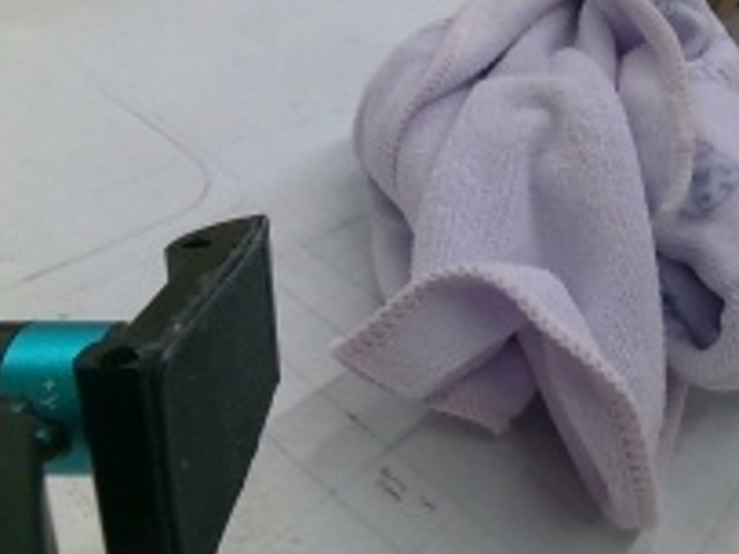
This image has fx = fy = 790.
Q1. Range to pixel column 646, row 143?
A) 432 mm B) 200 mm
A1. B

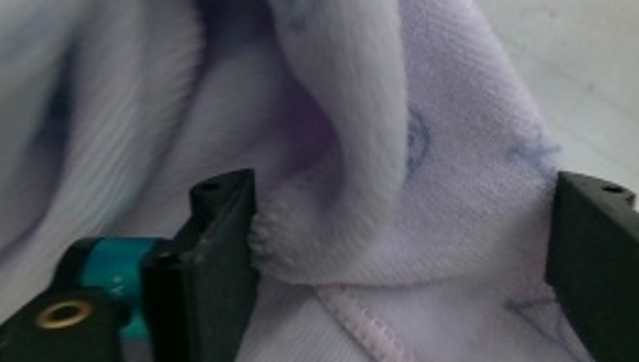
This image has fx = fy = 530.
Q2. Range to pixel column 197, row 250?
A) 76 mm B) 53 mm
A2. A

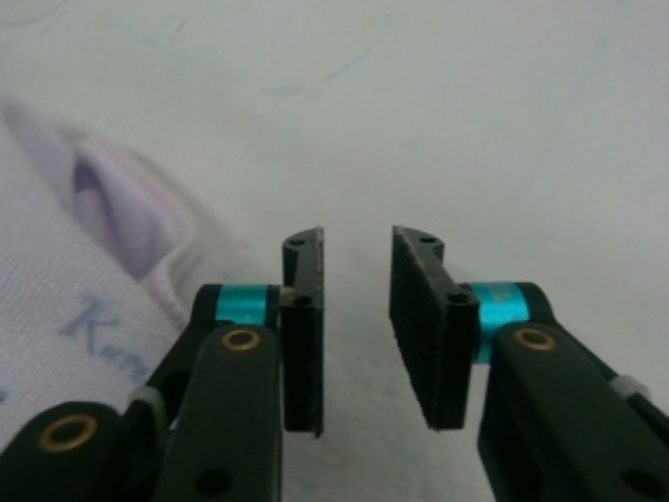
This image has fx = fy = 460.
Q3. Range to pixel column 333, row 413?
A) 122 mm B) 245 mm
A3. A

